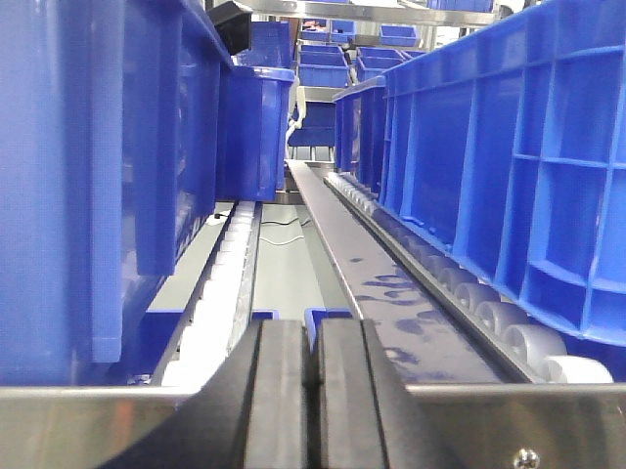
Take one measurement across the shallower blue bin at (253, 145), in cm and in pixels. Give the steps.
True size ~ 17.3 cm
Edges: (249, 199), (259, 68)
Size in pixels = sqrt((259 - 249)**2 + (199 - 68)**2) = 131 px
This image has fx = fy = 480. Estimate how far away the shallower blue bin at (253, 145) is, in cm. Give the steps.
Distance from the camera = focal length * true size / size in pixels = 480 * 17.3 / 131 = 63.4 cm
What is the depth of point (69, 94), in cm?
16.7
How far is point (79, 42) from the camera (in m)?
0.169
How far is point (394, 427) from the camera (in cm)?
7.4
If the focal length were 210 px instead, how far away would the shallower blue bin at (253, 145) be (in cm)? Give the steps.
Distance from the camera = focal length * true size / size in pixels = 210 * 17.3 / 131 = 27.7 cm
